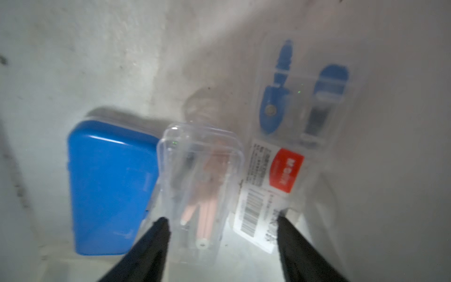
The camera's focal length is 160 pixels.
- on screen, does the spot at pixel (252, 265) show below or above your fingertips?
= below
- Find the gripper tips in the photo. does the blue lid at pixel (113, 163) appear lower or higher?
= higher
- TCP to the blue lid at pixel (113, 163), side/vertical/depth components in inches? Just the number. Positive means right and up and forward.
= (-3.1, 0.9, 1.1)
